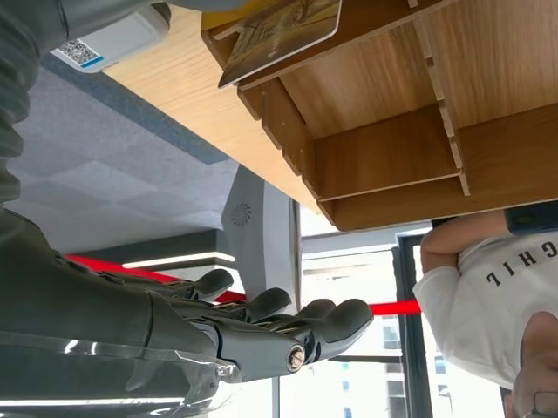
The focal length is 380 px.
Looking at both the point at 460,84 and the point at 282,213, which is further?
the point at 282,213

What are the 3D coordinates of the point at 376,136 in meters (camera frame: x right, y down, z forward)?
(0.067, -0.050, 0.259)

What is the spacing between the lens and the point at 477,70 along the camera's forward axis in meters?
0.22

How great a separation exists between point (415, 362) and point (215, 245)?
1.99 m

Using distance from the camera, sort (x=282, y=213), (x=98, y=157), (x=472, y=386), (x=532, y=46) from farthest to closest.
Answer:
(x=472, y=386) → (x=98, y=157) → (x=282, y=213) → (x=532, y=46)

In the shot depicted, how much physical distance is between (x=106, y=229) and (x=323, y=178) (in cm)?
350.6

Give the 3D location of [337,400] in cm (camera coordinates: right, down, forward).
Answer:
(54.5, 177.5, 344.9)

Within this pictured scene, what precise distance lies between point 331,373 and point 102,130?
9.628 feet

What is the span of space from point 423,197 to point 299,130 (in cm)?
9.6

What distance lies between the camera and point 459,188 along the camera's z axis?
0.796 ft

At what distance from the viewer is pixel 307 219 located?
10.554ft

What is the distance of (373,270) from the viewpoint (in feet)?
11.86

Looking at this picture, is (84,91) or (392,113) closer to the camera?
(392,113)

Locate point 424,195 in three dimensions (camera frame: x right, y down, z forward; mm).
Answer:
(97, -9, 253)

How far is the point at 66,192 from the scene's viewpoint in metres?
2.57

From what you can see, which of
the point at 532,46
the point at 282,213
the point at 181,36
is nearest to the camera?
the point at 532,46

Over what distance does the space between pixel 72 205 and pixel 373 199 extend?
118.85 inches

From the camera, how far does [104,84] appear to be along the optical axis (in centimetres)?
150.5

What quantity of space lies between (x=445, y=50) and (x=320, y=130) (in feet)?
0.31

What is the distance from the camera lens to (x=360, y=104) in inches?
10.02

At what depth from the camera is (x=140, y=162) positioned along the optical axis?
2172mm

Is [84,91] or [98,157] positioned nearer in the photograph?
[84,91]

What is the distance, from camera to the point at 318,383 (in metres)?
3.57
